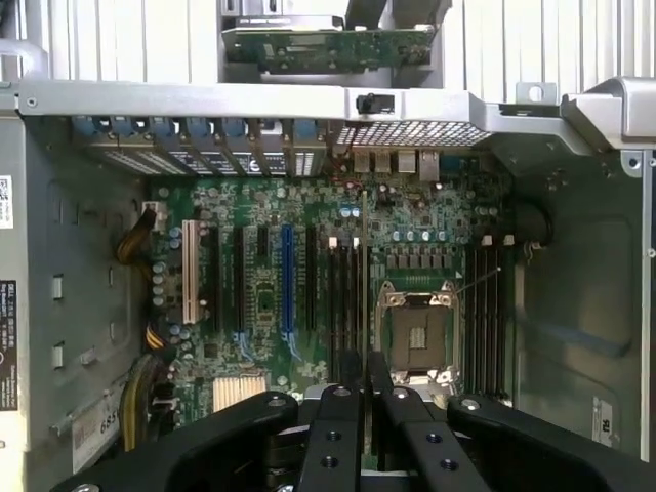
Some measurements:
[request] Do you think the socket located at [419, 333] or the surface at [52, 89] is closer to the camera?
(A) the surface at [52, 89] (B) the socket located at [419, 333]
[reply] A
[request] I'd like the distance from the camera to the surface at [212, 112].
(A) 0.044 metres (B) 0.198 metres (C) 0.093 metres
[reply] B
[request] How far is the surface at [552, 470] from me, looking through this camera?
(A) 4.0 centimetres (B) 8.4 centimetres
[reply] B
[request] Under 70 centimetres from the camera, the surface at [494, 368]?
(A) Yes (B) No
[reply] A
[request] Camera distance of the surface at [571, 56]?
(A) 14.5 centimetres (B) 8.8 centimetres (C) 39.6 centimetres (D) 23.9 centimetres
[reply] C
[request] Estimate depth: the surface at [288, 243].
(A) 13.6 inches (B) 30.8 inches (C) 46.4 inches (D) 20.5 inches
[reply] A
